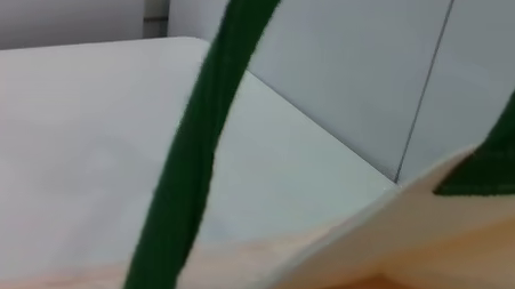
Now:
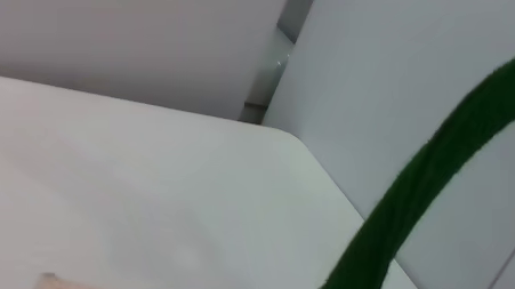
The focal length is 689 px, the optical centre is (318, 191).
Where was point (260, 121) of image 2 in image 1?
[165, 34]
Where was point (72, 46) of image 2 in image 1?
out of view
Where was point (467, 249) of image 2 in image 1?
[384, 99]
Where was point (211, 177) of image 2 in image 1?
[126, 99]
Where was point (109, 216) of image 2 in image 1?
[33, 161]
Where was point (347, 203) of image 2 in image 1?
[267, 89]
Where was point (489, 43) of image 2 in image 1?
out of view
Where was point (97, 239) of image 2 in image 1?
[28, 185]
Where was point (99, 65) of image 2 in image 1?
out of view
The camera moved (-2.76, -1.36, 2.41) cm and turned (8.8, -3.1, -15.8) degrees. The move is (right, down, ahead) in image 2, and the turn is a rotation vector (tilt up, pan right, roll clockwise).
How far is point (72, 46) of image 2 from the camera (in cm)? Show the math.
Same point in image 1: out of view, so can't triangulate
Depth by eye: about 69.2 cm
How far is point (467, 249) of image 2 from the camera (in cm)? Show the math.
Same point in image 1: (384, 99)
Lens distortion: small
Corrected for the turn = (384, 99) rotated by (-8.8, 3.1, 15.8) degrees = (429, 230)
Disparity in x = 429 - 467 = -38 px
Pixels from centre = 429 - 318 = 111 px
Depth = (focal length * move right - pixels from centre * move ahead) / disparity = (689 * (-2.76) - 111 * 2.41) / (-38) = (-1901.64 - 267.51) / (-38) = -2169.15 / (-38) = 57.1 cm
